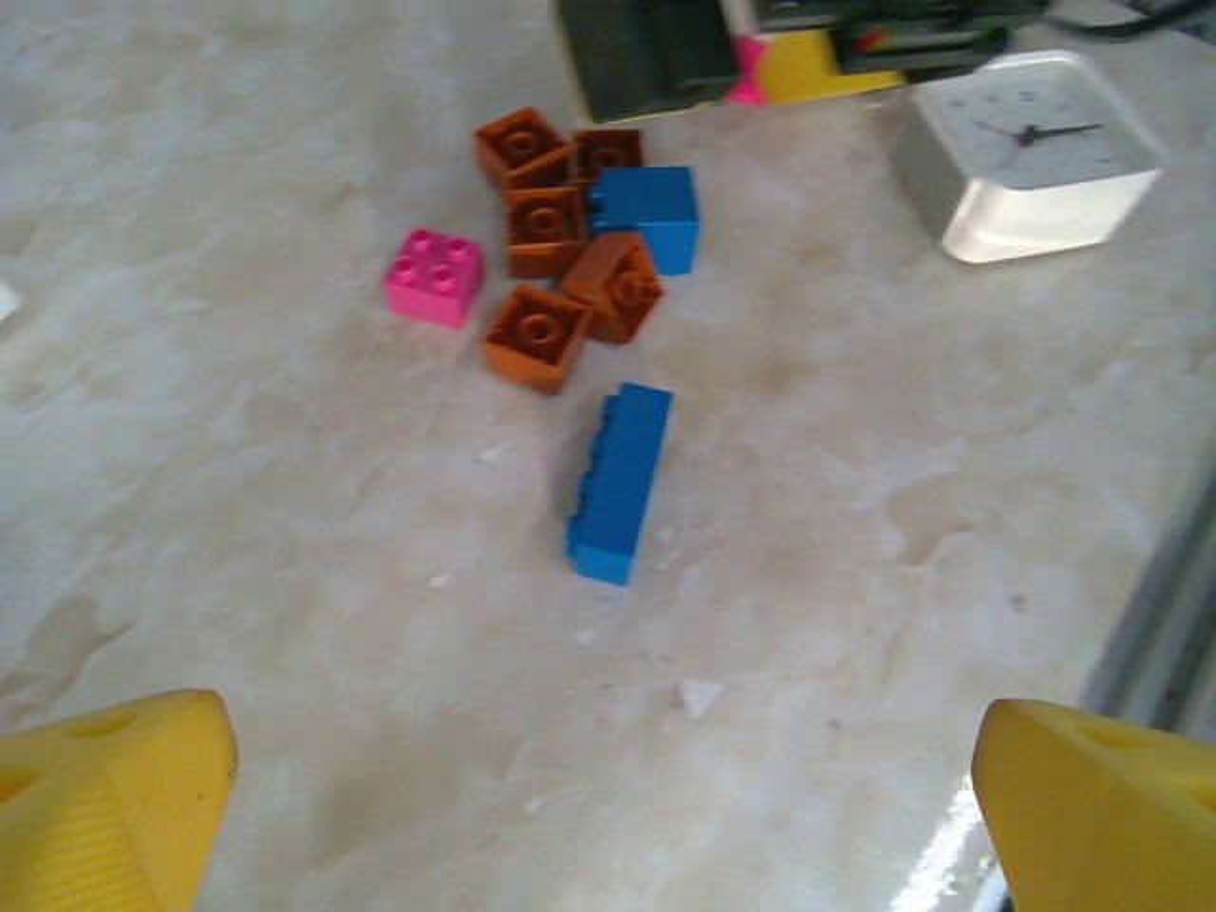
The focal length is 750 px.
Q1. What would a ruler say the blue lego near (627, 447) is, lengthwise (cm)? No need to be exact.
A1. 7

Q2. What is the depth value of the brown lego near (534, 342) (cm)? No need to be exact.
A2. 28

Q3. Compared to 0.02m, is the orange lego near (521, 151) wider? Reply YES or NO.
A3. YES

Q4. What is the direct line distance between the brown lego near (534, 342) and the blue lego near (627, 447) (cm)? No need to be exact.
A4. 6

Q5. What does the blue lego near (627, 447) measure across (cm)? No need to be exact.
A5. 2

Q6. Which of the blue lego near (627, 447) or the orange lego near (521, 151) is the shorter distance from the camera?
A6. blue lego

